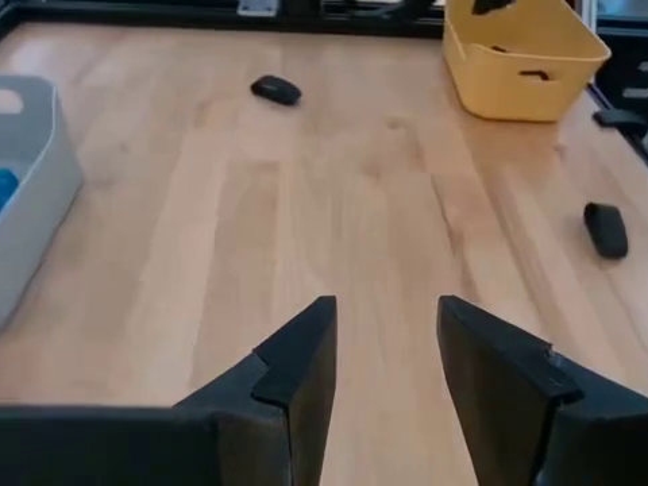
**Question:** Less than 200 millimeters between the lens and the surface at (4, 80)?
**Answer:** no

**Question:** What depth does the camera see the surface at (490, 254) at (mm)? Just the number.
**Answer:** 344

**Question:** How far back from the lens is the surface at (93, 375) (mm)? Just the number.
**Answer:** 270

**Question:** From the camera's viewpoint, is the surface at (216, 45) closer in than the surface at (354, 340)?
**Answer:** no

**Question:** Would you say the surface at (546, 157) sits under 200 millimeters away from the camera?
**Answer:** no

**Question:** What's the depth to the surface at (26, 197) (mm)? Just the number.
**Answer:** 302

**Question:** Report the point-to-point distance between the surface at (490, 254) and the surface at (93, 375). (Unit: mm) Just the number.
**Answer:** 291

